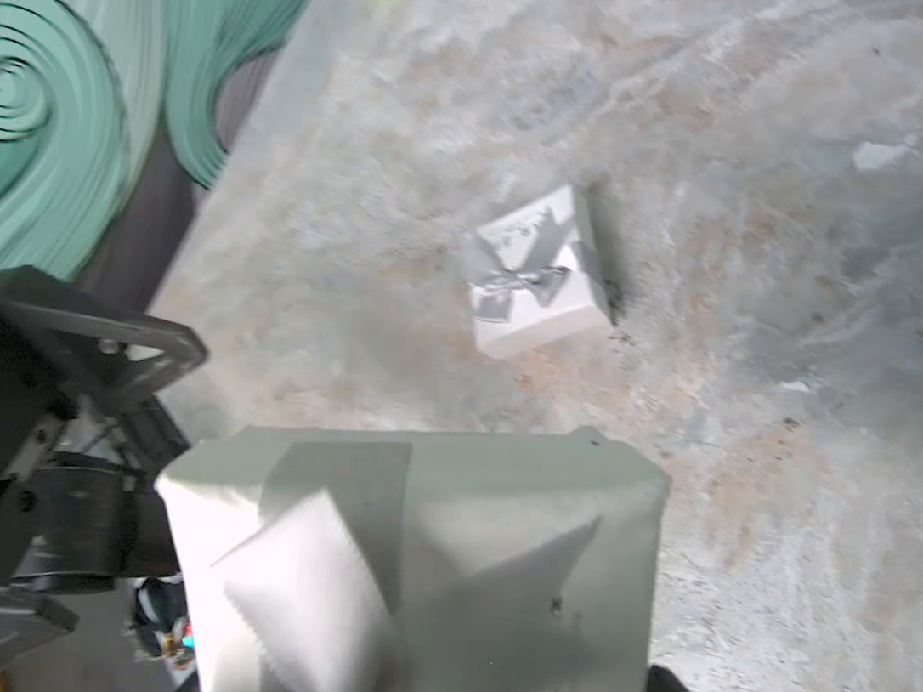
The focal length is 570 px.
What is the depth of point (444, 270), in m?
0.41
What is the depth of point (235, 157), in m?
0.61
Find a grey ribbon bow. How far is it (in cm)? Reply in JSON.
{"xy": [539, 275], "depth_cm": 32.2}
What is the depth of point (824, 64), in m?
0.30
